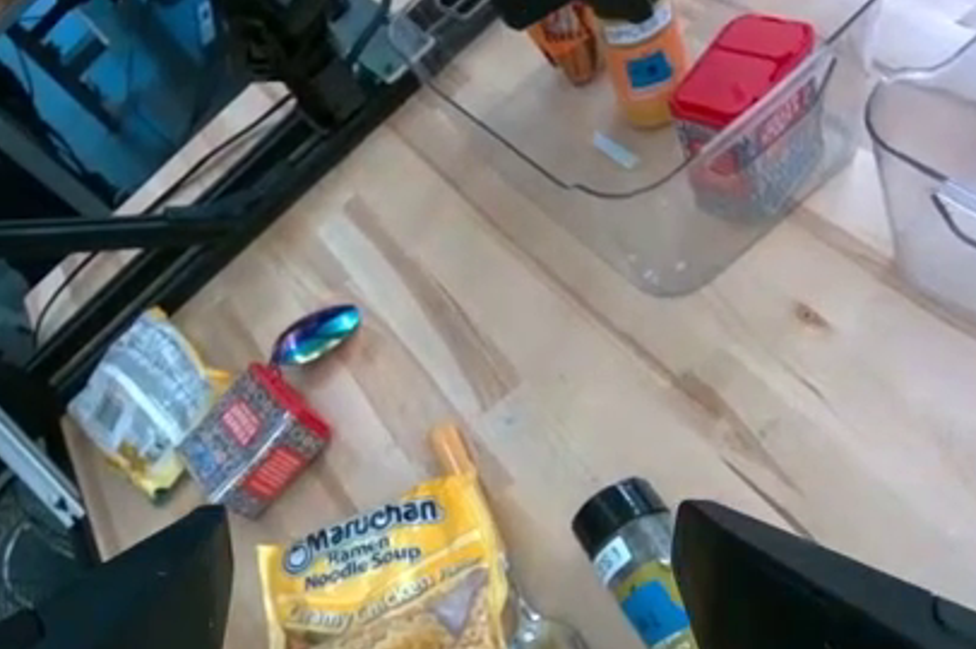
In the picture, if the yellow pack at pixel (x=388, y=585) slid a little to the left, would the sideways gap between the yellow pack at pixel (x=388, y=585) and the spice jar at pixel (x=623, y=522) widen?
Yes
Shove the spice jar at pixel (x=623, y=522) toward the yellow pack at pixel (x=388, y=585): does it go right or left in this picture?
Left
